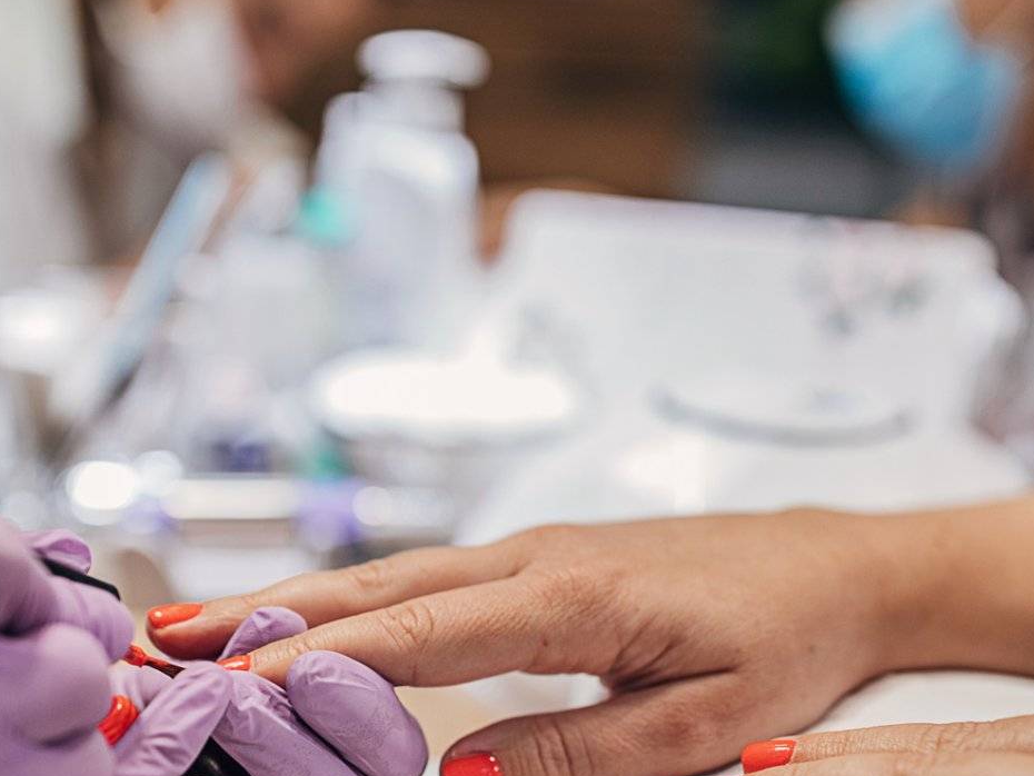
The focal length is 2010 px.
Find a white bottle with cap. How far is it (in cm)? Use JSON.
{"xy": [406, 190], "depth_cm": 92.7}
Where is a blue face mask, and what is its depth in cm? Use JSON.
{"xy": [924, 75], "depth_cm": 128.2}
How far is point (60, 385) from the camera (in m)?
0.864
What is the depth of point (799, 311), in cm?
91.1
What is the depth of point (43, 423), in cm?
87.0
